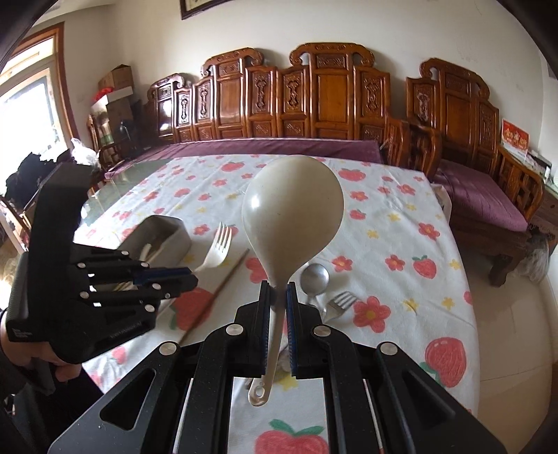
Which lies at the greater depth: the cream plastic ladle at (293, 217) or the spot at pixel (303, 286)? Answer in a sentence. Measured from the camera, the farther of the cream plastic ladle at (293, 217) and the spot at pixel (303, 286) is the spot at pixel (303, 286).
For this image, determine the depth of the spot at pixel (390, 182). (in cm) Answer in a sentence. Along the camera's viewing axis, the spot at pixel (390, 182) is 52.3 cm out.
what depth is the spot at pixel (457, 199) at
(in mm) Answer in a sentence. The distance between the lens and the spot at pixel (457, 199) is 599 mm.
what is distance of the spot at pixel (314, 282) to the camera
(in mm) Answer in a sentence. The estimated depth of the spot at pixel (314, 282) from the camera is 300 mm.
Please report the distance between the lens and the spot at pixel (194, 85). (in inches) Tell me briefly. The depth of the spot at pixel (194, 85) is 50.8 in.
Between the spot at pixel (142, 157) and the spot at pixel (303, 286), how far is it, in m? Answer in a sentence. The distance separating the spot at pixel (303, 286) and the spot at pixel (142, 157) is roughly 1.761 m.
